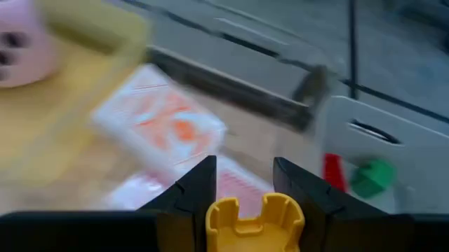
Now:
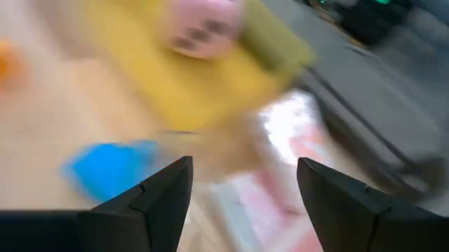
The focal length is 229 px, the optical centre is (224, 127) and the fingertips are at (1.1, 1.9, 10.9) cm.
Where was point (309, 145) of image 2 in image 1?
[181, 117]
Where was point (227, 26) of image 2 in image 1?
[25, 33]
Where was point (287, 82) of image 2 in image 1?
[139, 58]
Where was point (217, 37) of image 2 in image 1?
[24, 51]
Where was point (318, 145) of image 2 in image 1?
[194, 112]
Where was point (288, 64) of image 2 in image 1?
[133, 40]
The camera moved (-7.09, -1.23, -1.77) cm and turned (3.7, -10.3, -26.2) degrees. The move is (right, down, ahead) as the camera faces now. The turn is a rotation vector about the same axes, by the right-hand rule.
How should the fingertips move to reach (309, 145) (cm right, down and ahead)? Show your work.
Match in image 1: (181, 117)
Lens distortion: small
With the camera's turn undone = (181, 117) rotated by (-3.7, 10.3, 26.2) degrees = (227, 123)
Shift in x = 227 - 309 = -82 px
Pixels from centre = 227 - 224 = 3 px
Depth = (focal length · move right - pixels from centre · move ahead) / shift = (229 · (-7.09) - 3 · (-1.77)) / (-82) = (-1623.61 - (-5.31)) / (-82) = -1618.3 / (-82) = 19.7 cm
Right of the camera = (x - centre x) · depth / focal length = (309 - 224) · 19.7 / 229 = 7.3 cm
Down from the camera = (y - centre y) · depth / focal length = (145 - 127) · 19.7 / 229 = 1.5 cm
From the fingertips = (right, down, depth) - fingertips = (7.3, 1.5, 19.7) - (1.1, 1.9, 10.9) = (6.2, -0.4, 8.8) cm
Between the fingers? no
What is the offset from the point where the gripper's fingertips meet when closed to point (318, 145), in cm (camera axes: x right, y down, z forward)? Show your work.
Match in image 1: (194, 112)
Lens distortion: small
With the camera's turn undone = (194, 112) rotated by (-3.7, 10.3, 26.2) degrees = (240, 124)
Shift in x = 240 - 318 = -78 px
Pixels from centre = 240 - 224 = 16 px
Depth = (focal length · move right - pixels from centre · move ahead) / shift = (229 · (-7.09) - 16 · (-1.77)) / (-78) = (-1623.61 - (-28.32)) / (-78) = -1595.29 / (-78) = 20.5 cm
Right of the camera = (x - centre x) · depth / focal length = (318 - 224) · 20.5 / 229 = 8.4 cm
Down from the camera = (y - centre y) · depth / focal length = (145 - 127) · 20.5 / 229 = 1.6 cm
From the fingertips = (right, down, depth) - fingertips = (8.4, 1.6, 20.5) - (1.1, 1.9, 10.9) = (7.3, -0.3, 9.6) cm
Between the fingers? no
